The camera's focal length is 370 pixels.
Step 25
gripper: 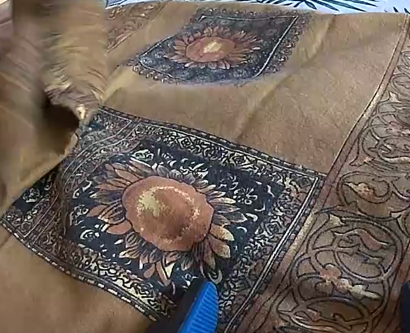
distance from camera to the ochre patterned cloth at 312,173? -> 5.0 in
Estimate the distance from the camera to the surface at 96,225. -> 5.1 in
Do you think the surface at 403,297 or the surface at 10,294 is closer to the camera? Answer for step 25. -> the surface at 403,297
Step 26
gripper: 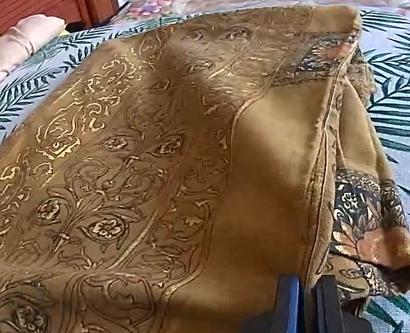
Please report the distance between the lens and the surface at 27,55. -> 21.9 in
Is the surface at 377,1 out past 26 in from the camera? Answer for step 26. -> yep
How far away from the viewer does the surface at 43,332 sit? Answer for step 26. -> 6.3 in
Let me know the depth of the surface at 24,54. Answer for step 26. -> 21.8 in
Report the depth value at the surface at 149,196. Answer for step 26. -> 8.5 in
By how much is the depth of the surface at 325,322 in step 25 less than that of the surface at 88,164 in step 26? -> 6.7 in
